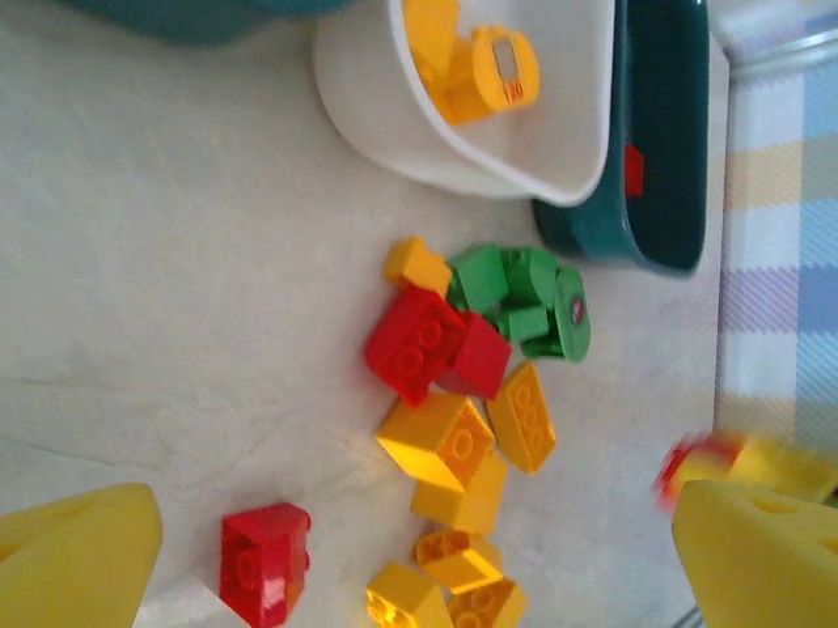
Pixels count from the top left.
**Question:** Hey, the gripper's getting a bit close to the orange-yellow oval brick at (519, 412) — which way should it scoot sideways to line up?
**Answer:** right

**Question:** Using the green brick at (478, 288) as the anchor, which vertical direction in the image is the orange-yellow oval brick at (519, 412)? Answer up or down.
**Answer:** down

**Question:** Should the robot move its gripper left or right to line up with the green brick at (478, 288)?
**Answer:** right

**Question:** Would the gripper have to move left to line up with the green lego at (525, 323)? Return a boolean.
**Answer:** false

